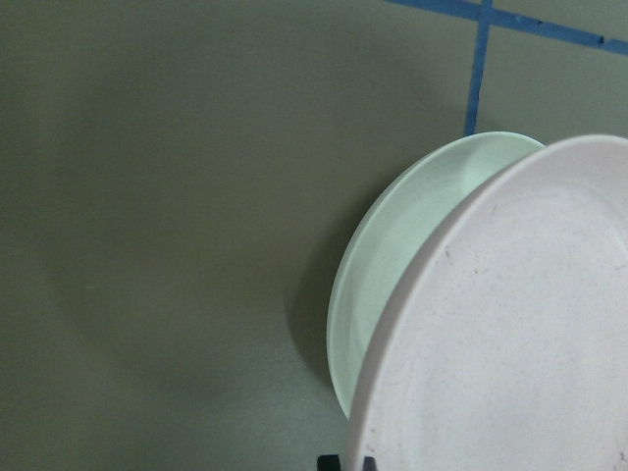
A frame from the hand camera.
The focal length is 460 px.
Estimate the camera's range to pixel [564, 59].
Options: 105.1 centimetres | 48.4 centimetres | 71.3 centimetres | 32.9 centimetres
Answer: 32.9 centimetres
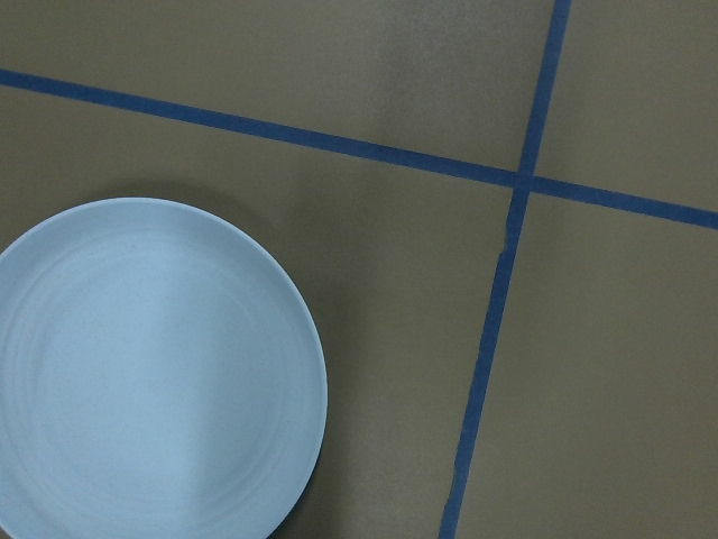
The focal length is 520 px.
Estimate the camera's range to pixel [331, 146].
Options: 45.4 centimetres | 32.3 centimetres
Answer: 32.3 centimetres
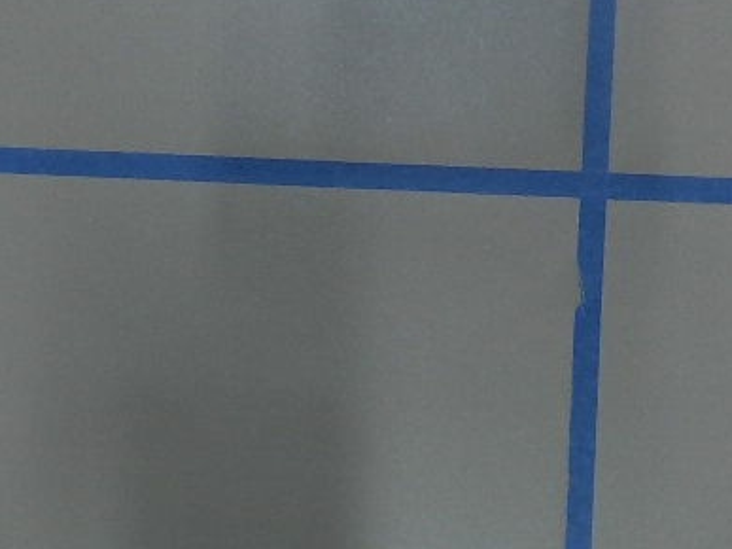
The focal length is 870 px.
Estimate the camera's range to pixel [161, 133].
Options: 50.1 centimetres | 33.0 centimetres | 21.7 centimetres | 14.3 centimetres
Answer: 33.0 centimetres
